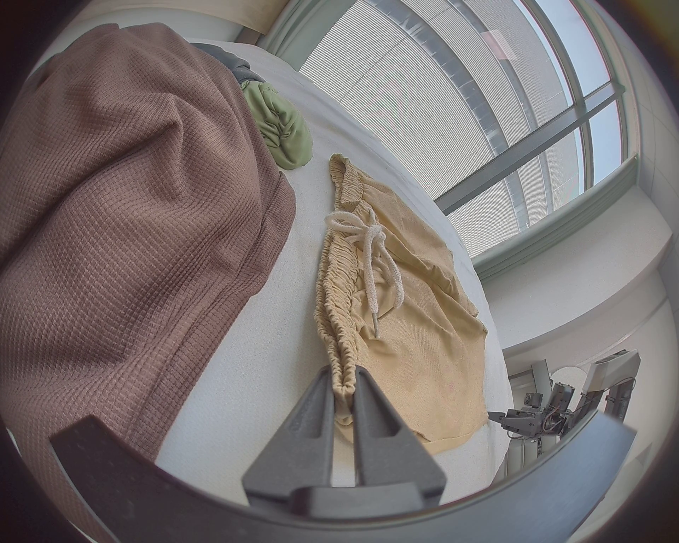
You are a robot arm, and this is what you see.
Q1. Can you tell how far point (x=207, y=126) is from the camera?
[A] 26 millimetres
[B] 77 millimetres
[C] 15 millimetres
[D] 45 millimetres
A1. B

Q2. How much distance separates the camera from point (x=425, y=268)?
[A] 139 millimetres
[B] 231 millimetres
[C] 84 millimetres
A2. B

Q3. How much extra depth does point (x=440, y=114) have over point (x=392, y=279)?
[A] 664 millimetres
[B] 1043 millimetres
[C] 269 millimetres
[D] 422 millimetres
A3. A

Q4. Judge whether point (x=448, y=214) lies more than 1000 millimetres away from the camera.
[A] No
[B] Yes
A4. B

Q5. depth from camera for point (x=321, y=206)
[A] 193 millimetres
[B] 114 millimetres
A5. A

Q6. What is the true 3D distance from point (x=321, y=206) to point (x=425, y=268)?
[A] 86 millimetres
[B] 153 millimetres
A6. B

